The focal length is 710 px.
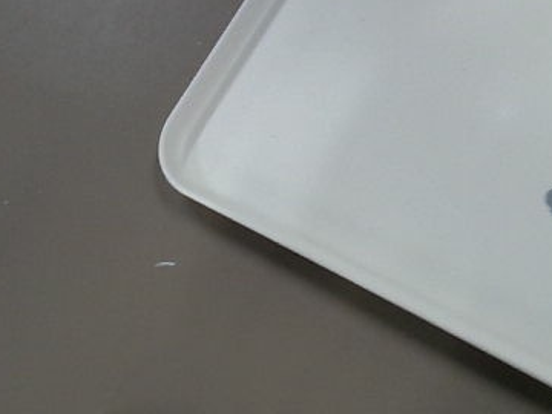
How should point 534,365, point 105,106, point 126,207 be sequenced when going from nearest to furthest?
1. point 534,365
2. point 126,207
3. point 105,106

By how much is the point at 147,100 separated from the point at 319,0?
0.365 feet

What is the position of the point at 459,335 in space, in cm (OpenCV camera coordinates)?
(8.0, 5.6, 30.8)

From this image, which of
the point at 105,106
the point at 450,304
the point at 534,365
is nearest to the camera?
the point at 534,365

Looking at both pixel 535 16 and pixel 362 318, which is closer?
pixel 362 318

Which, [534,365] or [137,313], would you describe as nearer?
[534,365]

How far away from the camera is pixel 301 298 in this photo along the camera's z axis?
1.121 ft

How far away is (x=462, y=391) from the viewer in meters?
0.307

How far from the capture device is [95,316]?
1.201 feet

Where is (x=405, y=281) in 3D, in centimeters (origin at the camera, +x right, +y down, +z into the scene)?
(6.0, 3.5, 33.0)

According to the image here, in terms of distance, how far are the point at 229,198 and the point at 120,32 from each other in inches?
5.41

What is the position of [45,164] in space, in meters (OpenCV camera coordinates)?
(-0.134, -0.024, 0.411)

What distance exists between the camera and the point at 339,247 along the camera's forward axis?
0.345 m

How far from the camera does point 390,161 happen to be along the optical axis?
0.355 meters

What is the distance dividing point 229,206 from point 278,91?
0.070m

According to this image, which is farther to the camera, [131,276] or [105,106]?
[105,106]

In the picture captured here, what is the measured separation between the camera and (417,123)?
0.359 m

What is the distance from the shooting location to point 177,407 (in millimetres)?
337

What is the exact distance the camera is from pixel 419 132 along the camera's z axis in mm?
357

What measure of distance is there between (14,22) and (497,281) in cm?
33.7

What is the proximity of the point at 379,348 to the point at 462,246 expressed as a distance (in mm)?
61

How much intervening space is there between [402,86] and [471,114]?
0.038 meters

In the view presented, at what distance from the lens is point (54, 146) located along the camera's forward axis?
414mm
